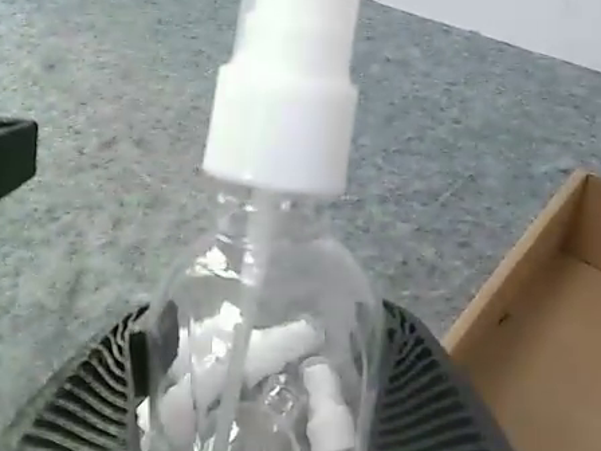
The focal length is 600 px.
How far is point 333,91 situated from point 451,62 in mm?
311

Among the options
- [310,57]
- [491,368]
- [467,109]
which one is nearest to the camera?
[310,57]

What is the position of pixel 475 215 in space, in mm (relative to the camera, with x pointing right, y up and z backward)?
(87, 5, -303)

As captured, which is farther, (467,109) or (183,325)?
(467,109)

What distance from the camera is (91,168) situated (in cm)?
32.0

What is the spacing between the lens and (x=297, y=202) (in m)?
0.101

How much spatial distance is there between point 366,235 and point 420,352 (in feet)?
0.621

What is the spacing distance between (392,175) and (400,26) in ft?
0.473

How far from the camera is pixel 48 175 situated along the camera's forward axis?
0.316 meters

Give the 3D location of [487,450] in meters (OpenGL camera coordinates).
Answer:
(0.025, -0.030, -0.084)

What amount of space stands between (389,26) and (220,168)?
13.50 inches

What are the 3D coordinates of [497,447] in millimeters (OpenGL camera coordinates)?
(27, -30, -85)

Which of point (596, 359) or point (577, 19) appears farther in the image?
point (577, 19)

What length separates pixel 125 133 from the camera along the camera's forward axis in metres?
0.337

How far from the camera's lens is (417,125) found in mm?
343

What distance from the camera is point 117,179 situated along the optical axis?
315 millimetres

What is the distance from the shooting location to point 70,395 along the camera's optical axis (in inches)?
3.83

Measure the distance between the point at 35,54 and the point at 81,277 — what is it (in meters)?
0.184

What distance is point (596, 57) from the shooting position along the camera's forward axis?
0.398 metres

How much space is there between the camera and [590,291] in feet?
0.894

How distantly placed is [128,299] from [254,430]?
0.179m

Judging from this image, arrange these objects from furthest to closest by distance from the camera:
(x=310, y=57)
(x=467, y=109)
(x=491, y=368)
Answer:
1. (x=467, y=109)
2. (x=491, y=368)
3. (x=310, y=57)

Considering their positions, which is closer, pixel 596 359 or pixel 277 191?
pixel 277 191
